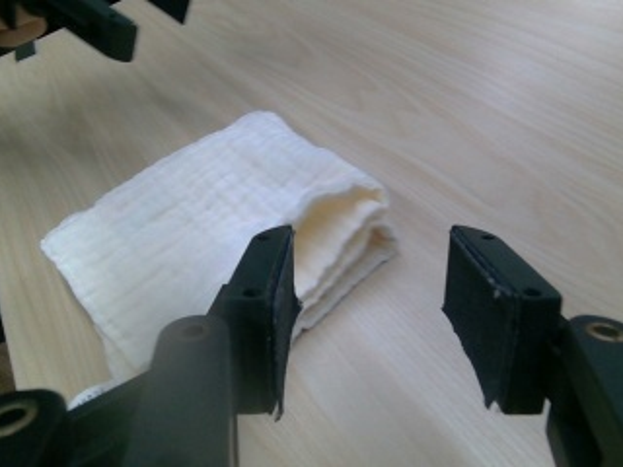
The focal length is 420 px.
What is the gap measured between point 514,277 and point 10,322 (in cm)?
25.1

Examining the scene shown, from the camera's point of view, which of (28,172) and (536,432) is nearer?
(536,432)

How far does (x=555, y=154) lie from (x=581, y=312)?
0.09 m

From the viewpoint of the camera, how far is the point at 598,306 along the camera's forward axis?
0.536ft

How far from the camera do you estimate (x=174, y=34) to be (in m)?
0.41

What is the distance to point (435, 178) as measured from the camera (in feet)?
0.73

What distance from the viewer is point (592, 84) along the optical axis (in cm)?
24.1

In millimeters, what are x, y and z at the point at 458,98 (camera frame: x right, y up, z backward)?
(92, 85, -259)

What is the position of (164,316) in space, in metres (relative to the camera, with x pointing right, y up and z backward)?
(-0.068, -0.039, -0.201)

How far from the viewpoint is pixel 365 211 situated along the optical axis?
20.1 centimetres

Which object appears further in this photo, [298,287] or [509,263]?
[298,287]

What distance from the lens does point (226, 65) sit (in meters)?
0.34

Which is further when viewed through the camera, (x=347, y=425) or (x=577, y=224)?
(x=577, y=224)

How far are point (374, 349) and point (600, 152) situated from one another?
0.16 metres

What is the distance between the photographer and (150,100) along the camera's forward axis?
13.35 inches

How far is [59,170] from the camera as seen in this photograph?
30.7 cm

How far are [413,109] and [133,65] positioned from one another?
265mm

